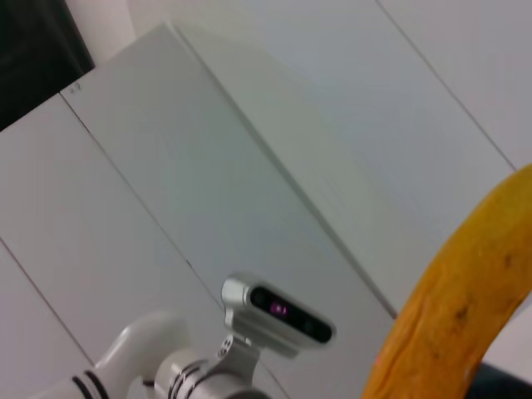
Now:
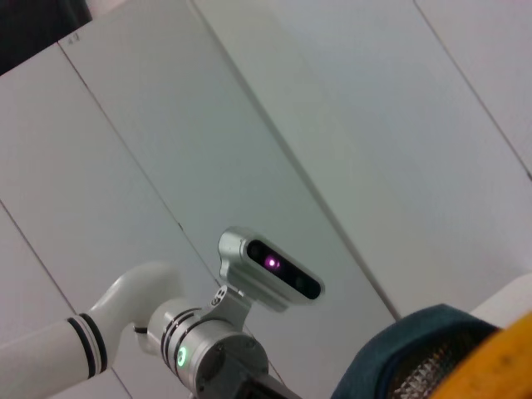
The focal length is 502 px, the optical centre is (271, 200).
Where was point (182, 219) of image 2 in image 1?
[191, 259]
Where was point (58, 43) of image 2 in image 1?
[60, 93]
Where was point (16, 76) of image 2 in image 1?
[20, 128]
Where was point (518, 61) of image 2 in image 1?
[517, 87]
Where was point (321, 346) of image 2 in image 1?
[340, 381]
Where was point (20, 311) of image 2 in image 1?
[33, 363]
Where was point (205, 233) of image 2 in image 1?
[215, 272]
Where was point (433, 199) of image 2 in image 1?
[443, 226]
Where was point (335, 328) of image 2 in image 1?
[354, 362]
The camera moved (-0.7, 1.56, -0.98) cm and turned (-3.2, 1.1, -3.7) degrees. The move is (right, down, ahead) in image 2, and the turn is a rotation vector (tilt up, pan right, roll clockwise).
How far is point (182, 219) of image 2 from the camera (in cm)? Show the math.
Match in image 1: (191, 259)
Lens distortion: small
Corrected for the turn = (191, 259) rotated by (3.2, -1.1, 3.7) degrees = (179, 225)
Shift in y = 225 − 219 = 6 px, too small to triangulate
Depth by eye ≈ 130.5 cm
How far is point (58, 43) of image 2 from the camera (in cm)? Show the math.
Match in image 1: (60, 93)
Lens distortion: small
Corrected for the turn = (60, 93) rotated by (3.2, -1.1, 3.7) degrees = (54, 48)
Shift in y = 48 − 43 = 5 px, too small to triangulate
Depth by eye ≈ 130.0 cm
